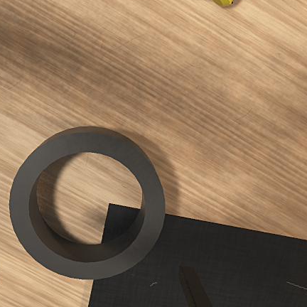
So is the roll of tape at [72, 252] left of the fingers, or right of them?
left
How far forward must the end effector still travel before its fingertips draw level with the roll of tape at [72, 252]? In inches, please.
2.7
